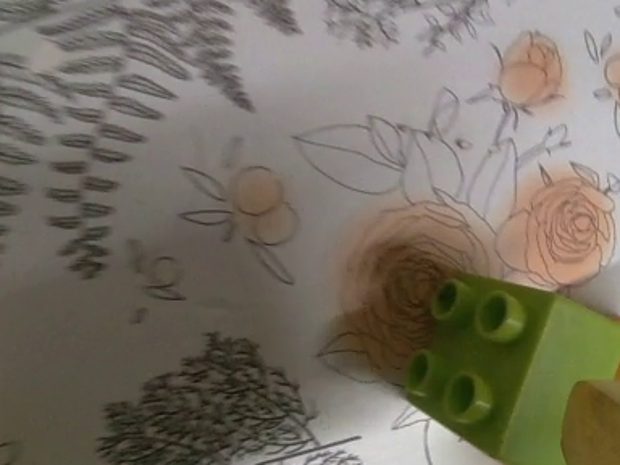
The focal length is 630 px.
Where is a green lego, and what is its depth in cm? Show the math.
Position in the image: (506, 359)
Edges: (479, 448), (542, 290)
Apparent span = √((542 − 479)² + (448 − 290)²) = 170 px
True span ≈ 3.1 cm
Distance from the camera = focal length × true span ÷ apparent span = 630 × 3.1 ÷ 170 = 11.5 cm
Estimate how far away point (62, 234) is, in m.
0.120
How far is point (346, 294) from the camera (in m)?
0.135
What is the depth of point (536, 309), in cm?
11.3
